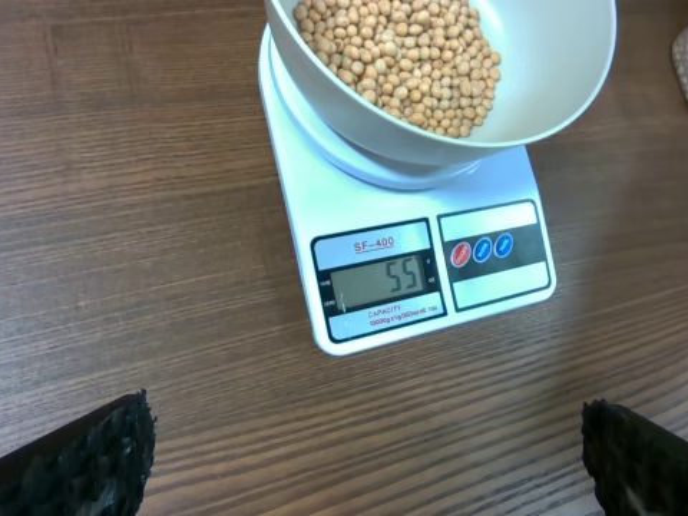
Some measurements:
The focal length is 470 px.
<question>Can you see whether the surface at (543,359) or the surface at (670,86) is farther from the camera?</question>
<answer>the surface at (670,86)</answer>
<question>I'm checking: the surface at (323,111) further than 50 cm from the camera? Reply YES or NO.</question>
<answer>NO</answer>
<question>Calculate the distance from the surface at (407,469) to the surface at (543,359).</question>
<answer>approximately 10.8 cm</answer>
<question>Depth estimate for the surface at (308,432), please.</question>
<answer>approximately 24.3 cm</answer>
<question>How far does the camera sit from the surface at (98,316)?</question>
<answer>approximately 23.3 cm</answer>
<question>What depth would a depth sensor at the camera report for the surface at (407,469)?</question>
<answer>approximately 24.9 cm</answer>
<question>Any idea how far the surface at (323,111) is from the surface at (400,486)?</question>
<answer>approximately 19.6 cm</answer>
